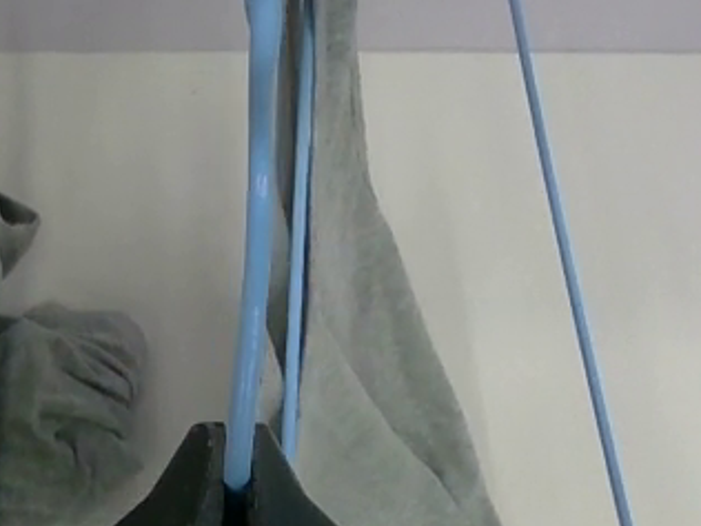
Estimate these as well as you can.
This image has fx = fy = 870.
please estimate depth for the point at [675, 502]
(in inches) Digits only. 23.3
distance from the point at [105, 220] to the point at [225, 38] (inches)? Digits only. 6.8
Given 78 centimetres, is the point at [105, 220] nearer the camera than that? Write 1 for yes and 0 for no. 1
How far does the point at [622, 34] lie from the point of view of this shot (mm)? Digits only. 723
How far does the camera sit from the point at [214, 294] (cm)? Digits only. 59.0
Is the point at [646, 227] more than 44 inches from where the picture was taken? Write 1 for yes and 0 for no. 0
